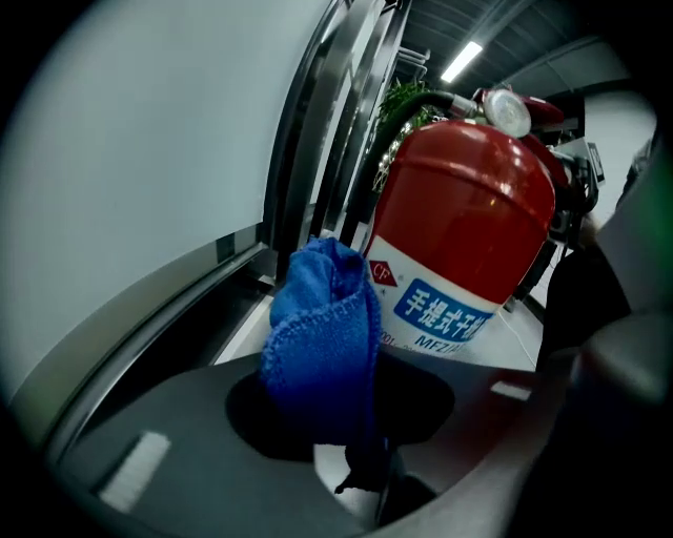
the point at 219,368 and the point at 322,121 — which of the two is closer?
the point at 219,368

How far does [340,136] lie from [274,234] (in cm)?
36.2

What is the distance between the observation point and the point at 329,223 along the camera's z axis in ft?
3.92

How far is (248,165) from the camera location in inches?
8.17

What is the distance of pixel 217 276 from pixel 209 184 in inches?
5.38

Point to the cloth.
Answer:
(321,336)

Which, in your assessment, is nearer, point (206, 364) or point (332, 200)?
point (206, 364)

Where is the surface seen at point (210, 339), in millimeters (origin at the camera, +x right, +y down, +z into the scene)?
(-219, 129, 221)

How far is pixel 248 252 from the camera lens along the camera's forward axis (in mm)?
295

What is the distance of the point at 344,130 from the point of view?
0.39m

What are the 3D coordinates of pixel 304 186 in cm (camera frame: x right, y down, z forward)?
(-5.5, -14.4, 26.2)

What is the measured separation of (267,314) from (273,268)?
0.406 feet

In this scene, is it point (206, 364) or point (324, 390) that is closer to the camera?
point (324, 390)

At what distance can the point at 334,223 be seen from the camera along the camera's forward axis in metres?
1.23

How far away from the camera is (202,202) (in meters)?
0.15

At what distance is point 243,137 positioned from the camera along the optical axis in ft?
0.55

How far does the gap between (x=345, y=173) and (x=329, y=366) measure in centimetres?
123.1

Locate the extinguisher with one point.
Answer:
[463, 231]

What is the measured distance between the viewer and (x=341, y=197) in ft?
3.74
